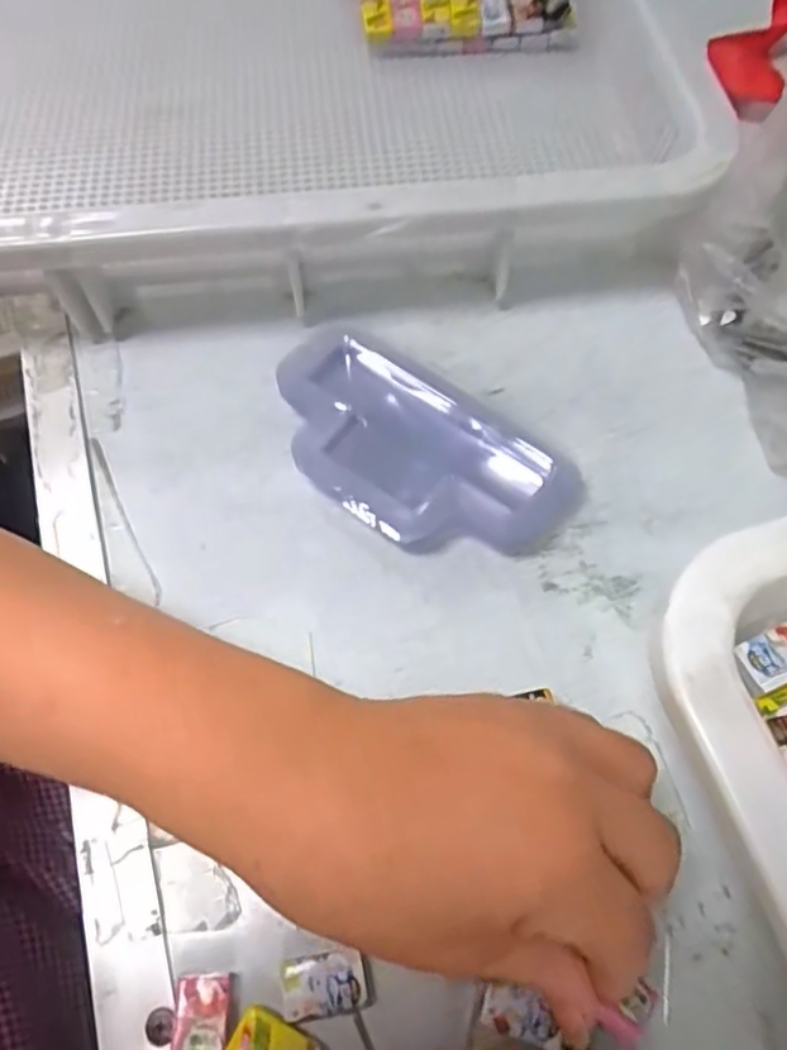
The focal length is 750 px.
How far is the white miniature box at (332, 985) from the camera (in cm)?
23.6
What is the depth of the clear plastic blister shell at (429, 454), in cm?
32.8
